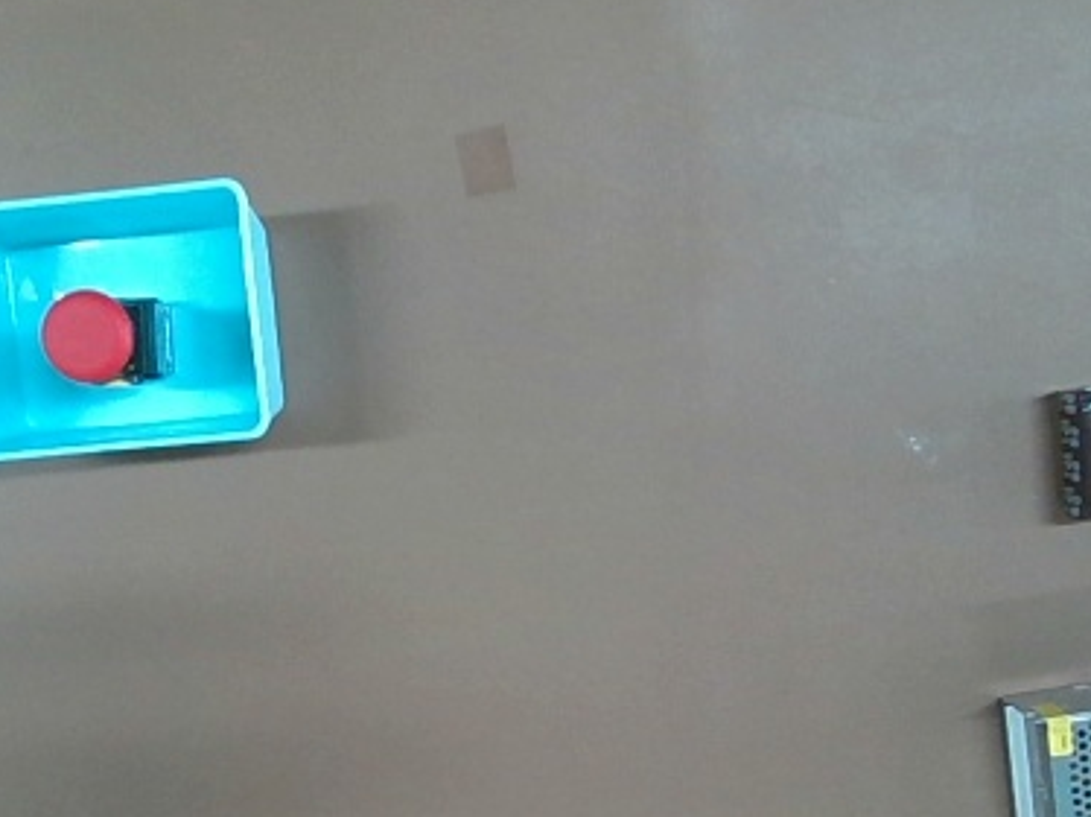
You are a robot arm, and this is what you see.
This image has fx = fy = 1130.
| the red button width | 3.8 cm |
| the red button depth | 46.8 cm |
